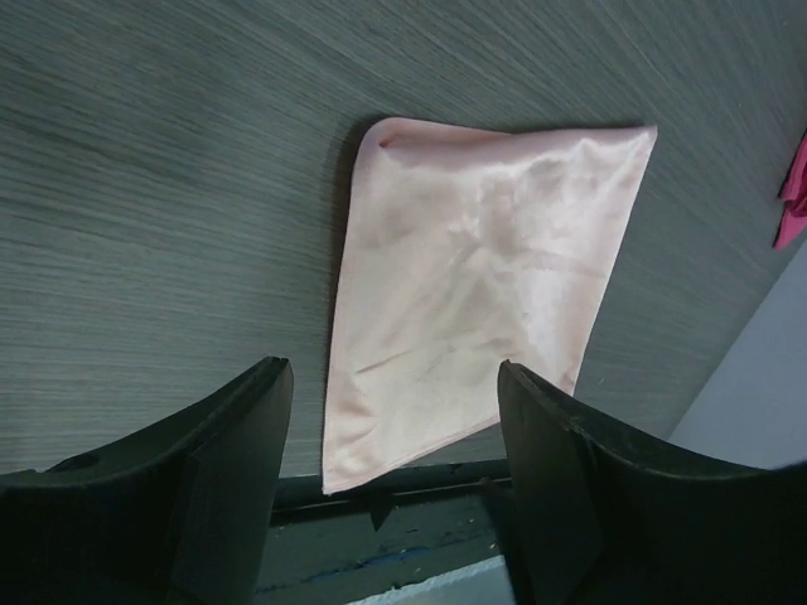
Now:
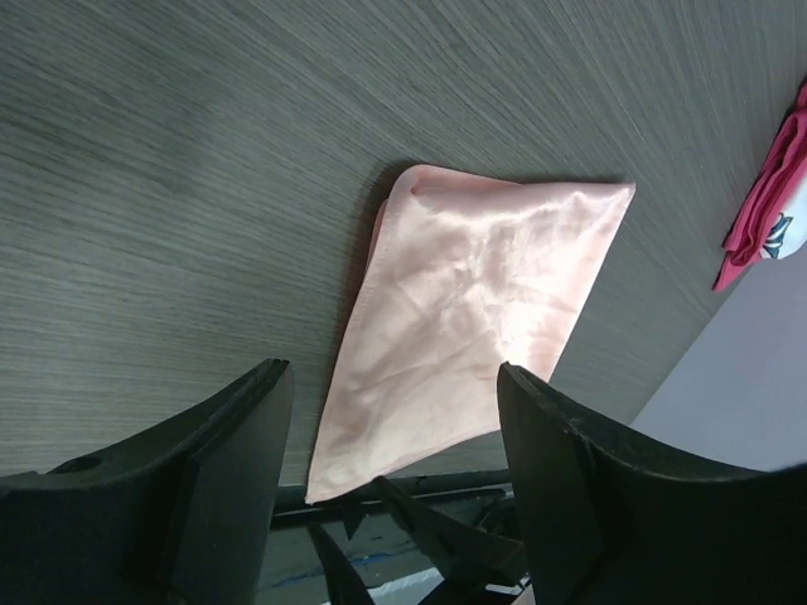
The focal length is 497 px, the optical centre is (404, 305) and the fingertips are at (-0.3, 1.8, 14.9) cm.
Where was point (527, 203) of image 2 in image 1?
[524, 154]
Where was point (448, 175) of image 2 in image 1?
[426, 127]
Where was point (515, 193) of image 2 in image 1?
[507, 143]
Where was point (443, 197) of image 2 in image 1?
[419, 150]
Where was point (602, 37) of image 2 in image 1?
out of view
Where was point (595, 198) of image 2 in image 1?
[609, 145]
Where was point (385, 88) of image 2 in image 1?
[337, 34]
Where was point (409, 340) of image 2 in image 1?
[410, 315]
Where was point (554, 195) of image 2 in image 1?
[556, 144]
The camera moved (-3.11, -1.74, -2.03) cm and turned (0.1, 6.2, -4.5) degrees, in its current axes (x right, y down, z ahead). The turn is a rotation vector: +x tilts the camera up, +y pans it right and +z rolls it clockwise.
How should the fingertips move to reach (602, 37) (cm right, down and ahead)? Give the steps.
Match in image 1: out of view, so can't triangulate
Depth by eye ~ 28.5 cm
Right of the camera ~ 11.5 cm
Down from the camera ~ -15.6 cm
Offset = (right, down, depth) - fingertips = (11.5, -15.6, 28.5) - (-0.3, 1.8, 14.9) = (11.8, -17.4, 13.6) cm
Between the fingers? no
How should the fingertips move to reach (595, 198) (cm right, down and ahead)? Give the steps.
Match in image 1: (609, 145)
Lens distortion: small
Corrected for the turn = (609, 145) rotated by (-0.1, -6.2, 4.5) degrees = (560, 166)
Shift in x = 560 - 595 = -35 px
Pixels from centre = 560 - 404 = 156 px
Depth = (focal length * move right - pixels from centre * move ahead) / shift = (497 * (-3.11) - 156 * (-2.03)) / (-35) = (-1545.67 - (-316.68)) / (-35) = -1228.99 / (-35) = 35.1 cm
Right of the camera = (x - centre x) * depth / focal length = (595 - 404) * 35.1 / 497 = 13.5 cm
Down from the camera = (y - centre y) * depth / focal length = (198 - 305) * 35.1 / 497 = -7.6 cm
Offset = (right, down, depth) - fingertips = (13.5, -7.6, 35.1) - (-0.3, 1.8, 14.9) = (13.8, -9.4, 20.2) cm
Between the fingers? no
